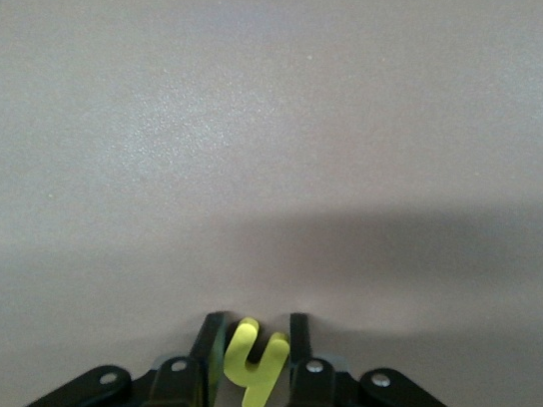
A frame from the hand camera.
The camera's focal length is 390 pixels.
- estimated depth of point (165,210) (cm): 16.3
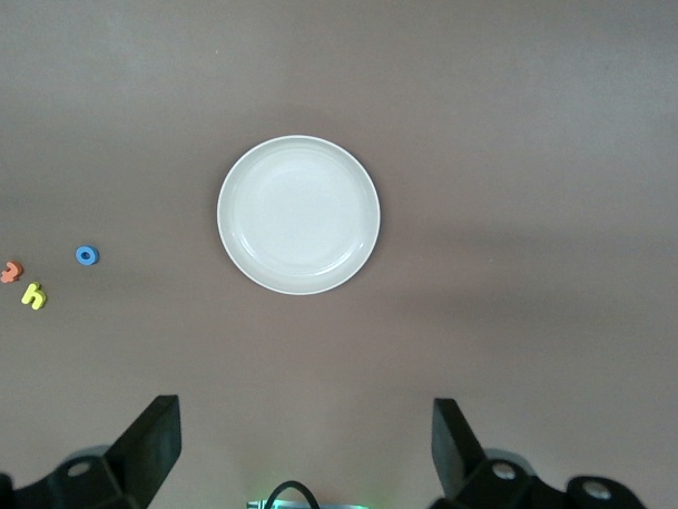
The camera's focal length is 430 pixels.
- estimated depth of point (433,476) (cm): 67.1
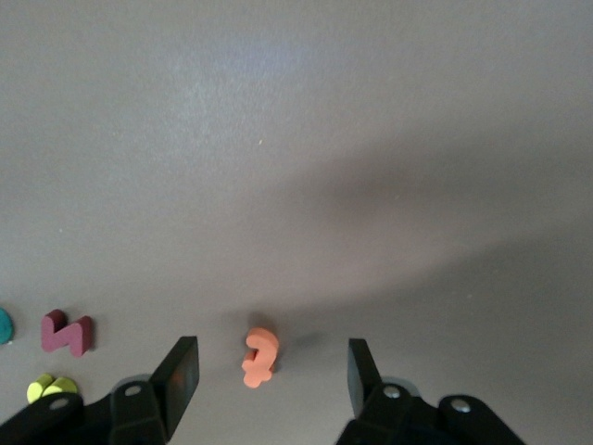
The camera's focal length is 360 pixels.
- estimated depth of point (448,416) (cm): 9.9
